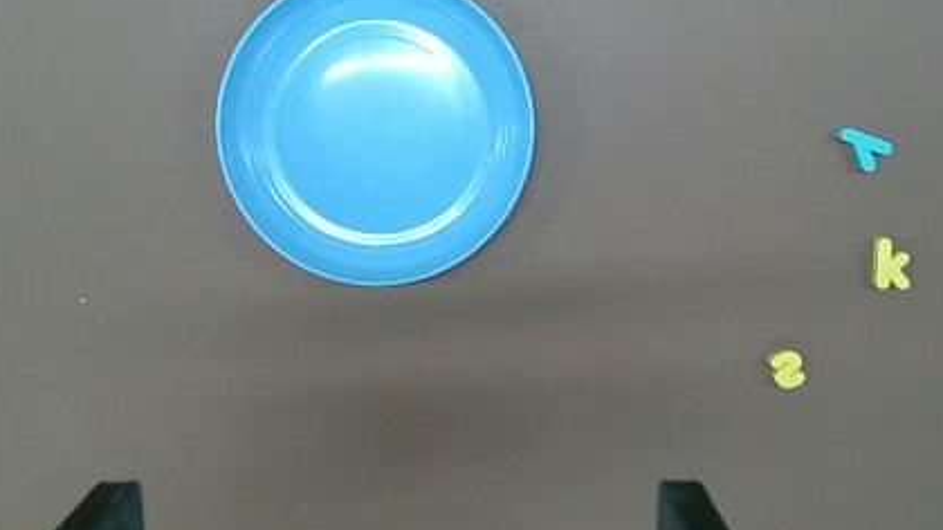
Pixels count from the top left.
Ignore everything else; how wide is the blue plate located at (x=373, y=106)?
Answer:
19.9 centimeters.
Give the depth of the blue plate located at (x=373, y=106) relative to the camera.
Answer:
55.8 centimeters.
